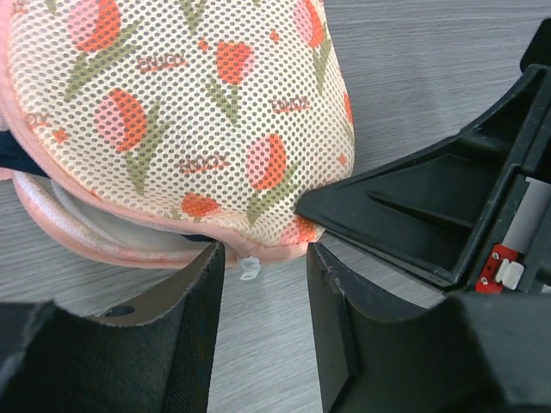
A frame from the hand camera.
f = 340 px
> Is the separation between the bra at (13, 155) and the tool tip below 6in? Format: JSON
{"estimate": true}
